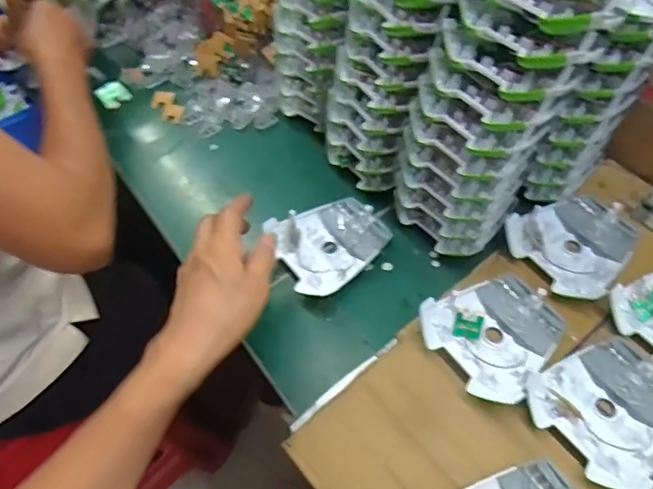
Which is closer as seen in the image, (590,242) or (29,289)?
(590,242)

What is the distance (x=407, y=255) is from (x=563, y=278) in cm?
14.2

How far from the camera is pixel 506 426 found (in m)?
0.402

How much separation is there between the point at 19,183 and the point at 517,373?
414 millimetres

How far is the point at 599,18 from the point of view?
321 millimetres

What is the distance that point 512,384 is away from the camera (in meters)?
0.406

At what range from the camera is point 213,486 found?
3.465ft

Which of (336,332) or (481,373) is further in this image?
(336,332)

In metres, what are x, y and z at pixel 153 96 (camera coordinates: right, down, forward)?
(-0.220, -0.188, 0.660)

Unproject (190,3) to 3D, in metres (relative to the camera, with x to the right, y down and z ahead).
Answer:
(-0.182, -0.324, 0.698)

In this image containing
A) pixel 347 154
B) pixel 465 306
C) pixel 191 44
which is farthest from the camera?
pixel 191 44

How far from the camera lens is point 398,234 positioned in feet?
1.710

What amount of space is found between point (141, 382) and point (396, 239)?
0.899ft

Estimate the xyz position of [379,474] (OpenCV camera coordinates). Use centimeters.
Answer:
(4.0, 17.6, 39.8)

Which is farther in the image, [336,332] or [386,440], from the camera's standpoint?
[336,332]

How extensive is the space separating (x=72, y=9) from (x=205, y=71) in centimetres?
20.0

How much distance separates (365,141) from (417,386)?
240mm

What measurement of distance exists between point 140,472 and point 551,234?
0.410 metres

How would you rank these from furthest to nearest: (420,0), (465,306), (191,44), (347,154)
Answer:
(191,44)
(347,154)
(465,306)
(420,0)

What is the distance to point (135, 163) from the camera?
622 millimetres

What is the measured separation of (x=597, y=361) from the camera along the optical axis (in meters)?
0.423

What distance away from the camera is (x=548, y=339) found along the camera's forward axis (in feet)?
1.421

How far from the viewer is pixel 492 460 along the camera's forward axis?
0.394 m
